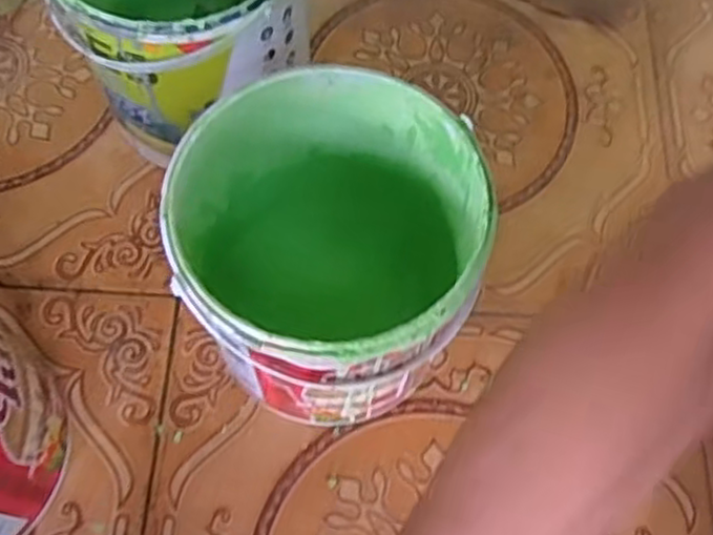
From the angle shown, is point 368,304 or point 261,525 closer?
point 261,525

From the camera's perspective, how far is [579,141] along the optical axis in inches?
25.81

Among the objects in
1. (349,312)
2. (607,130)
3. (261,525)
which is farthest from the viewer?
(607,130)

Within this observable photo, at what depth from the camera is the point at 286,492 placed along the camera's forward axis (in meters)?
0.54

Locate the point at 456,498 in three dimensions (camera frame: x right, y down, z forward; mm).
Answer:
(33, 75, 250)

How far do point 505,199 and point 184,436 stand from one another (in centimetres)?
31.7

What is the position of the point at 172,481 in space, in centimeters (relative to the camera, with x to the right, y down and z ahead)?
(-12.9, 15.1, 54.1)

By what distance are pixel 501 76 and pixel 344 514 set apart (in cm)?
39.8

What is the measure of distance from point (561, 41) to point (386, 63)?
0.545 ft

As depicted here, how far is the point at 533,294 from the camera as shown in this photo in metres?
0.60

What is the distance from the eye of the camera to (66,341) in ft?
1.90

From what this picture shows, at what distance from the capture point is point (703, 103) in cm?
67.9

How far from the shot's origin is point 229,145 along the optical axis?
47.0 cm

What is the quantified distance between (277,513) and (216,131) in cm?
26.8

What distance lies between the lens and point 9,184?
0.63 metres

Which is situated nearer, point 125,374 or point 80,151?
point 125,374

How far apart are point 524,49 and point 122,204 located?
0.38 meters

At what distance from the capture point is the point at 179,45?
1.579ft

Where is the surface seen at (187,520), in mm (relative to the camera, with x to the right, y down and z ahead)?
(-117, 175, 531)

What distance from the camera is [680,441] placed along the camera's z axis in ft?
0.82

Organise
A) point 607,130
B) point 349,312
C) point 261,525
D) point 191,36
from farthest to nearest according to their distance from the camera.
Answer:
point 607,130
point 349,312
point 261,525
point 191,36

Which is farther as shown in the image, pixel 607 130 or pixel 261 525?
pixel 607 130

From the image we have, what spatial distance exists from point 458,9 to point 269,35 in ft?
0.85
